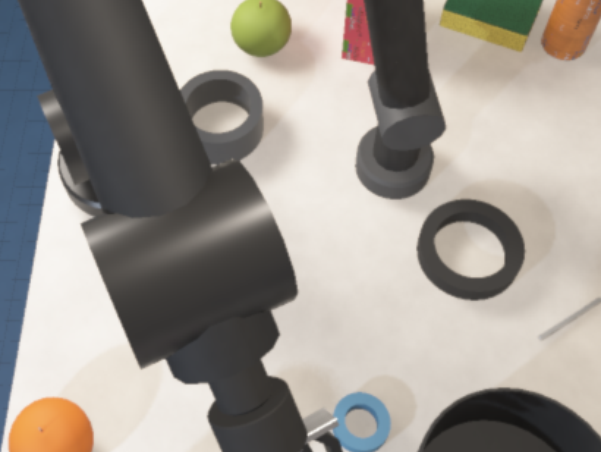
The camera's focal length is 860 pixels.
Question: Of the can at (x=579, y=6) and pixel (x=553, y=414), is the latter farther from the camera? Answer yes or no.
Answer: no

Question: Which is closer to where the photo was taken from, pixel (x=566, y=49) or pixel (x=584, y=435)?
Answer: pixel (x=584, y=435)

Question: Is pixel (x=594, y=5) located more distant from the camera compared to pixel (x=27, y=435)? Answer yes or no.
Answer: yes

Question: For this image, determine the depth of pixel (x=434, y=449). Report lengths in centimeters.
Answer: 86.2 centimeters

Question: distance camera pixel (x=563, y=314)
Report lengths in centimeters.
Answer: 93.1 centimeters

